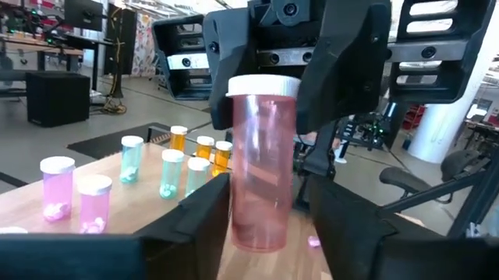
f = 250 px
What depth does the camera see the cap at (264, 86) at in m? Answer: 0.095 meters
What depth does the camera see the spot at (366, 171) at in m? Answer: 3.643 meters
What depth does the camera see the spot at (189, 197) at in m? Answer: 0.079 meters
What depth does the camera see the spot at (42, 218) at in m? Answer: 0.257 meters
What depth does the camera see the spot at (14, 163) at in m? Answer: 2.020 meters
